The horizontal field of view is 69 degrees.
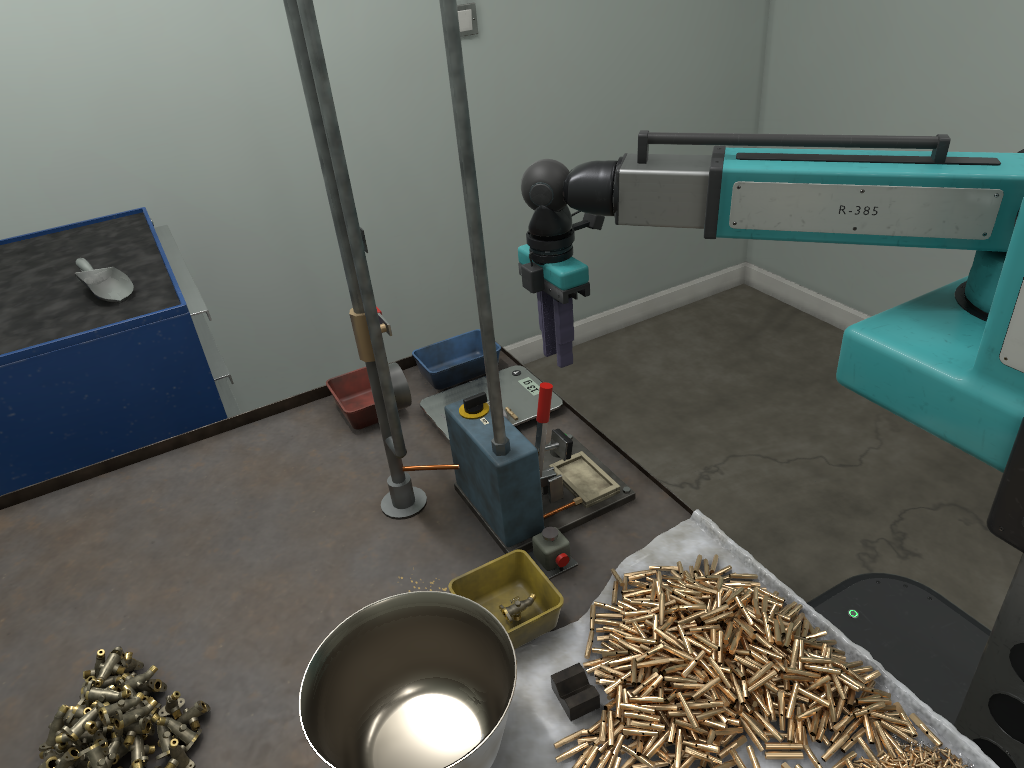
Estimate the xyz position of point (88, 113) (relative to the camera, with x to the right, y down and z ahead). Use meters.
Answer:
(-1.070, -0.684, 1.884)

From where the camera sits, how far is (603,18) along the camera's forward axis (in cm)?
245.7

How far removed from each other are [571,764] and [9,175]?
193.3cm

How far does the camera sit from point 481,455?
1.004 m

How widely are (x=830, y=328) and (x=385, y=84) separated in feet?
6.313

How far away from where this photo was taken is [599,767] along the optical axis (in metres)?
0.776

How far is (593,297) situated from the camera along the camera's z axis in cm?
297.4

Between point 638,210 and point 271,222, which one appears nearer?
point 638,210

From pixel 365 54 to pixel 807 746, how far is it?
2.039 m

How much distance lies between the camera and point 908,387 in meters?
0.880

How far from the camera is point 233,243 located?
7.219 feet

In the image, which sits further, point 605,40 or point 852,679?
point 605,40

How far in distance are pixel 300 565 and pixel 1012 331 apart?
0.926 m

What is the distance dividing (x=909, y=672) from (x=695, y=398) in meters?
1.350

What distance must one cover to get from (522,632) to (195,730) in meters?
0.394

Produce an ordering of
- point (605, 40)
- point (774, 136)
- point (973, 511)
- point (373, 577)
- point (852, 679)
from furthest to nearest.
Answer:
point (605, 40) > point (973, 511) > point (373, 577) > point (774, 136) > point (852, 679)

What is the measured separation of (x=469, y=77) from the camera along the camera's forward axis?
2325 mm

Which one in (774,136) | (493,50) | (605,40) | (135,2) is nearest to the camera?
(774,136)

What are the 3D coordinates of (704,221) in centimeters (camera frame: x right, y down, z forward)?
(24.8, -20.9, 96.0)

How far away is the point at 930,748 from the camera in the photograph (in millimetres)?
767

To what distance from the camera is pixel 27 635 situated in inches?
39.63

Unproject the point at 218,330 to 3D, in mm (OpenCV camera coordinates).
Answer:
(-903, -165, 2294)

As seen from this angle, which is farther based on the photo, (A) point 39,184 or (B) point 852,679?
(A) point 39,184
